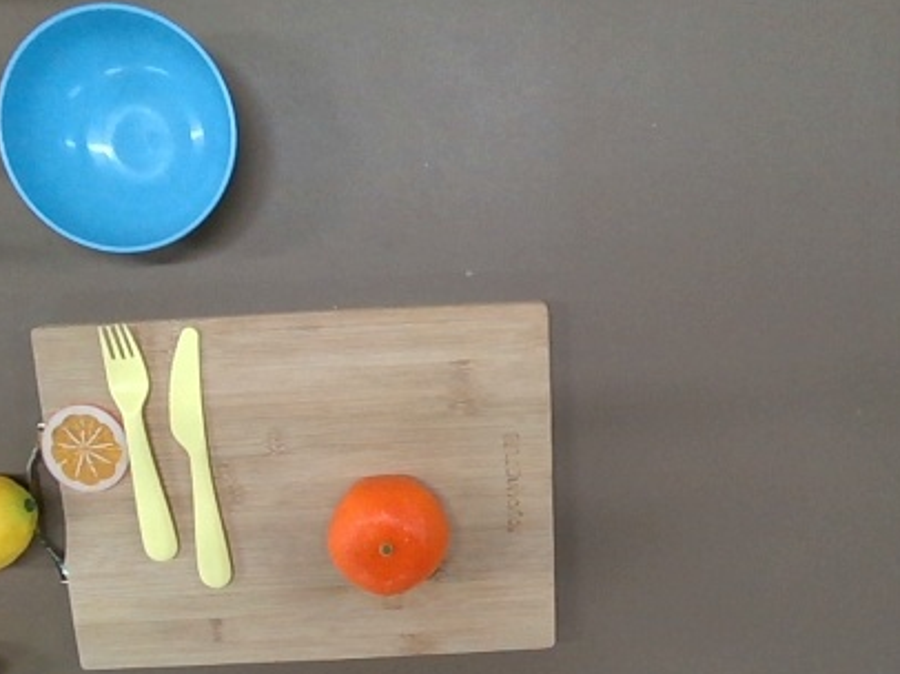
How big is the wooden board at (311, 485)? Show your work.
Physical size ~ 32.1 cm
Edges: (62, 496), (550, 476)
Apparent size = sqrt((550 - 62)**2 + (496 - 476)**2) = 488 px
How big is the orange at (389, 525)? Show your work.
Physical size ~ 7.4 cm
Edges: (389, 475), (389, 595)
Apparent size = 595 - 475 = 120 px
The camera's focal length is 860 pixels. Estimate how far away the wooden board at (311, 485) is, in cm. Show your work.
Depth = focal length * physical size / apparent size = 860 * 32.1 / 488 = 56.6 cm
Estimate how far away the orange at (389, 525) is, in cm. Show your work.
Depth = focal length * physical size / apparent size = 860 * 7.4 / 120 = 53.0 cm
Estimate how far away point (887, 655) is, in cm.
61.1
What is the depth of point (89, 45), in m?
0.487
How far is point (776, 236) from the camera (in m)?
0.550
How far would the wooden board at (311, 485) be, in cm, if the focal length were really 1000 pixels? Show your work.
Depth = focal length * physical size / apparent size = 1000 * 32.1 / 488 = 65.8 cm
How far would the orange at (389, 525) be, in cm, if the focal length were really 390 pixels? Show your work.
Depth = focal length * physical size / apparent size = 390 * 7.4 / 120 = 24.1 cm
